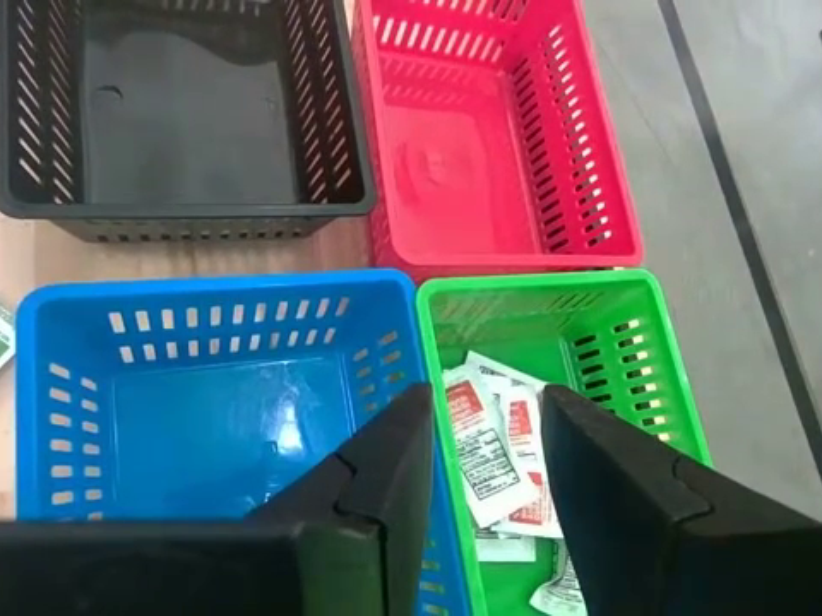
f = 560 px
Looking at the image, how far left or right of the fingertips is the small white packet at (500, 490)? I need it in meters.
About 0.016 m to the right, I think.
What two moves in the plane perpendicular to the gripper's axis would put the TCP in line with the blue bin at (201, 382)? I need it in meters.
Aligning the claw with the blue bin at (201, 382) in the gripper frame takes 0.097 m to the left and 0.042 m down.
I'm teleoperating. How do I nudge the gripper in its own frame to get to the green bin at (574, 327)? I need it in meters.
Shift 0.055 m to the right, 0.044 m down and 0.147 m forward.
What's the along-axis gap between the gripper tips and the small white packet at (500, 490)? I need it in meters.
Looks like 0.087 m.
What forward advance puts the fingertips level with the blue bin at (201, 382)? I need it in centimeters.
Close to 8.9 cm.
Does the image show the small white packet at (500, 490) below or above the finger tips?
The small white packet at (500, 490) appears below the finger tips in the image.
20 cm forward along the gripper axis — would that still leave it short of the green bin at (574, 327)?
No.
